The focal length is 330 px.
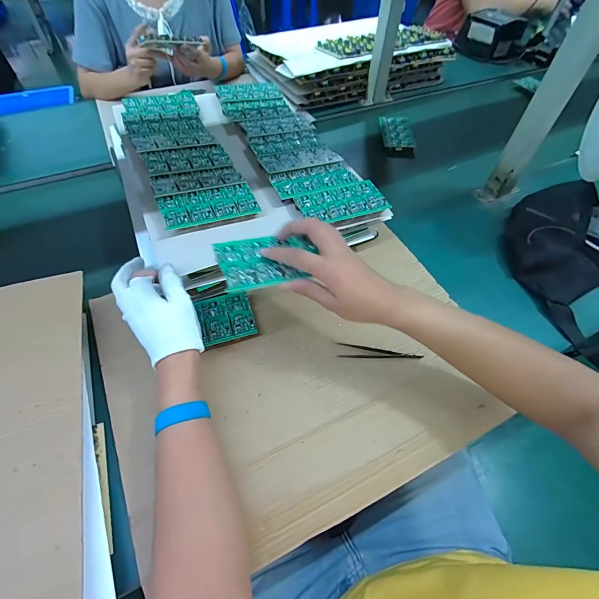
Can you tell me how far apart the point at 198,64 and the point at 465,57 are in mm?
916

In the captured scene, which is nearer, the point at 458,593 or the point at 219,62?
the point at 458,593

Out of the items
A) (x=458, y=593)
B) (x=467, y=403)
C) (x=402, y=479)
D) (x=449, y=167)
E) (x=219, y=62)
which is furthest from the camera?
(x=219, y=62)

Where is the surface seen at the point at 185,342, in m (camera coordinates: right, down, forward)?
(-0.133, 0.051, 0.388)

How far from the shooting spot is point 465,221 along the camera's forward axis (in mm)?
634

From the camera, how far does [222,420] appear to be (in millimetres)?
411

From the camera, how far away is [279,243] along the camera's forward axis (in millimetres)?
420

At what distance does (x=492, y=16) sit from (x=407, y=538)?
56.58 inches

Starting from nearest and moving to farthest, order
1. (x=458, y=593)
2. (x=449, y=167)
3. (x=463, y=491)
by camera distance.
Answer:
(x=458, y=593), (x=463, y=491), (x=449, y=167)

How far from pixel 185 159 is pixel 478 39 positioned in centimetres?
111.9

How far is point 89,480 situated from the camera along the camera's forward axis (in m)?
0.351

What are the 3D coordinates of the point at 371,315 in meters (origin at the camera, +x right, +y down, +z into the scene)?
(0.081, 0.018, 0.376)

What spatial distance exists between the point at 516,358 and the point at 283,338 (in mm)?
280

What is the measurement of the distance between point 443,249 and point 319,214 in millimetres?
269

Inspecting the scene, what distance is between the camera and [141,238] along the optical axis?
0.504m

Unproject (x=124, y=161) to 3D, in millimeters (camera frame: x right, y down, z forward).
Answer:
(-312, -248, 594)

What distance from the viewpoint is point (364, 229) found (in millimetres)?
548

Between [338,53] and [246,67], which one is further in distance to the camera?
[246,67]

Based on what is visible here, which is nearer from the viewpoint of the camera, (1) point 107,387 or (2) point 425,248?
(1) point 107,387

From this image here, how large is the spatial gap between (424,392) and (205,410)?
284 mm

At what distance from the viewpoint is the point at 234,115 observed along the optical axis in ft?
2.185

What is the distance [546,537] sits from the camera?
0.925 m

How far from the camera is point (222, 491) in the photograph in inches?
13.70
